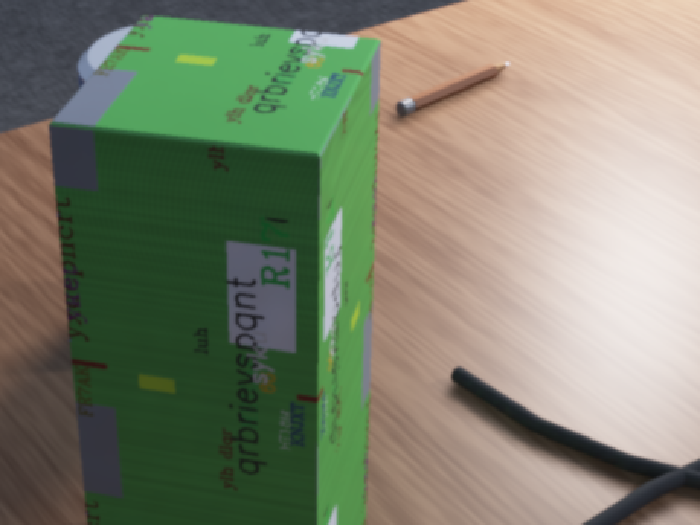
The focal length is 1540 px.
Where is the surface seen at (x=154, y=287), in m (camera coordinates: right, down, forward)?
(-0.052, 0.007, 0.405)

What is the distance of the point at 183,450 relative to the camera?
433mm

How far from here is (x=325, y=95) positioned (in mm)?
400

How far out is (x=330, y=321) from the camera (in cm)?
41.4

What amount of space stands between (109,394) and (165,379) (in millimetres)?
19

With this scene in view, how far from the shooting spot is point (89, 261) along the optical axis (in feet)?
1.330

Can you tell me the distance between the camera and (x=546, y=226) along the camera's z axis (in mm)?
719

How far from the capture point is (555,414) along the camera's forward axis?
23.56 inches

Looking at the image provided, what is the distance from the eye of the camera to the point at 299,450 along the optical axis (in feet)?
1.387

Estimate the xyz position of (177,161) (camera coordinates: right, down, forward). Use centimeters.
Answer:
(-4.3, -2.5, 38.3)

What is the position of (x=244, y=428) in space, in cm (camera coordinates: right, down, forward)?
(-2.9, 4.6, 42.3)

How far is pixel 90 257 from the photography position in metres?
0.404

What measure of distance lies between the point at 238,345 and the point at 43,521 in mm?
168

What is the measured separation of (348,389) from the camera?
1.499 ft
